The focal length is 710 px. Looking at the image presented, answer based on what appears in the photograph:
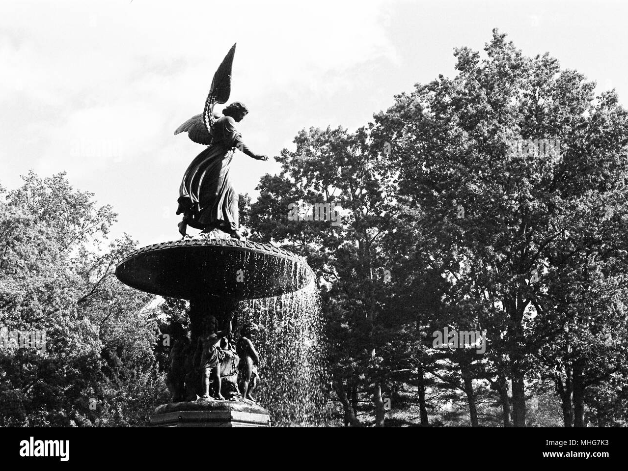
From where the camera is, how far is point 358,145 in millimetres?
30202

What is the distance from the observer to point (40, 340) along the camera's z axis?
81.5ft

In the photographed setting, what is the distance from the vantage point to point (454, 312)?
2498 centimetres

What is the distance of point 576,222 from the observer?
23481 mm

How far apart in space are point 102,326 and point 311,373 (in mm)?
8505

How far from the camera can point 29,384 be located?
25.4m

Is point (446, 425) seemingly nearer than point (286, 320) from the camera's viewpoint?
No

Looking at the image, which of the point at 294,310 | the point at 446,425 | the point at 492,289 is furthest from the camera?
the point at 446,425

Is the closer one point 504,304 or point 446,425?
point 504,304

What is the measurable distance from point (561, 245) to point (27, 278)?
18.5 metres

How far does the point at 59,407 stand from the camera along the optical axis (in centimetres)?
2543

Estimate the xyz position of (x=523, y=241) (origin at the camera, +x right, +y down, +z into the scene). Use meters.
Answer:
(7.31, 0.21, 24.70)

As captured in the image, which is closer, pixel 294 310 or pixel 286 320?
pixel 294 310

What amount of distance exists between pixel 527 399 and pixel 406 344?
12.6 metres

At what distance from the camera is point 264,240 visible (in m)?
29.0

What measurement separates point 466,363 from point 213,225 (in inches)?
625

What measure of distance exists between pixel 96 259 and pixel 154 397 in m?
6.62

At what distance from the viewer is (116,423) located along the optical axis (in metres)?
26.5

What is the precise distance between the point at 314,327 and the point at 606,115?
12.7m

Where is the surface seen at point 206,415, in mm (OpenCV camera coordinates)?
(-1645, 2769, 10883)

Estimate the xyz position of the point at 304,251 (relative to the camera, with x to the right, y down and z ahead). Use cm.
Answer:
(-38, 63, 2766)

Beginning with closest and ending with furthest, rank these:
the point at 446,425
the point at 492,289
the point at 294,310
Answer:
the point at 294,310 → the point at 492,289 → the point at 446,425

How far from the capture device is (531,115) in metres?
25.9
